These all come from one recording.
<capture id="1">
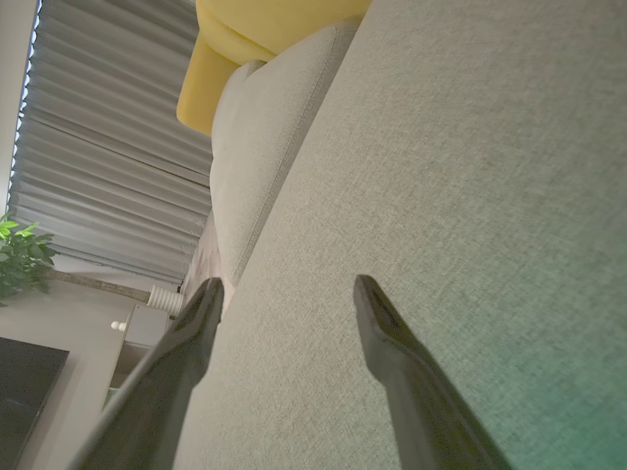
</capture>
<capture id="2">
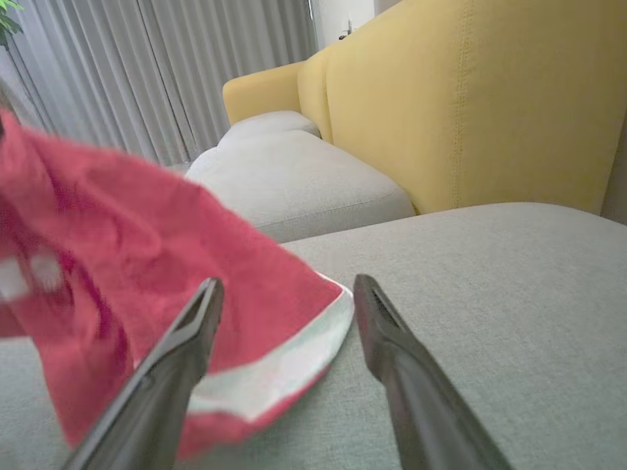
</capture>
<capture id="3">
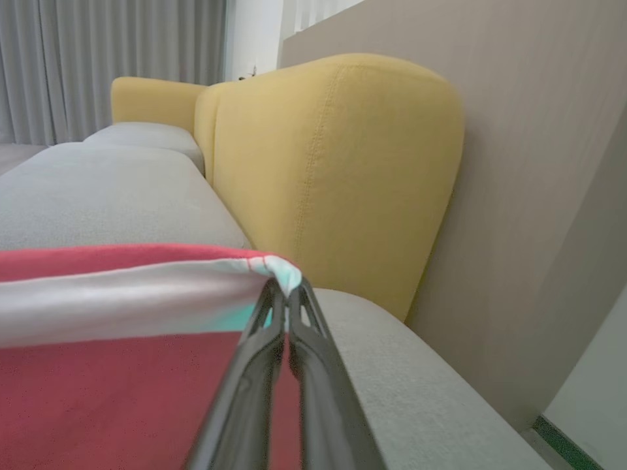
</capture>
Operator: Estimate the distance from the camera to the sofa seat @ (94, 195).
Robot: 2.1 feet
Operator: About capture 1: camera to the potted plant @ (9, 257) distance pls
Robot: 8.6 feet
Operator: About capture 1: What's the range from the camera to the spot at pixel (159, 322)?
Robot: 9.4 feet
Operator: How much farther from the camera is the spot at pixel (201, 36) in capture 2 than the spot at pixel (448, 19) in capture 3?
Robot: 8.3 feet
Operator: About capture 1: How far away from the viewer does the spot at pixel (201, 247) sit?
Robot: 11.6 feet
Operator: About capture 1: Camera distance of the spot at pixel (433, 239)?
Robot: 0.5 feet
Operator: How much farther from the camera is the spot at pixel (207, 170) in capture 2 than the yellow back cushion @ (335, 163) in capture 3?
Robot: 1.5 feet
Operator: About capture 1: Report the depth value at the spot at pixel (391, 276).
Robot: 0.6 feet
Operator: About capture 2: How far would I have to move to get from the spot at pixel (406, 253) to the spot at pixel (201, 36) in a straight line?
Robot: 12.0 feet
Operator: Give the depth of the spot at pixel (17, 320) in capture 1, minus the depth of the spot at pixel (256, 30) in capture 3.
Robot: 1.6 feet
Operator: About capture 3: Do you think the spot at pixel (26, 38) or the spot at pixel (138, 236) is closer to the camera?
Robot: the spot at pixel (138, 236)
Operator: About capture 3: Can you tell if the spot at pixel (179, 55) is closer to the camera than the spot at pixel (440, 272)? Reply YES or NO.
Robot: NO
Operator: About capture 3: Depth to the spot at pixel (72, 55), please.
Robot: 9.1 feet
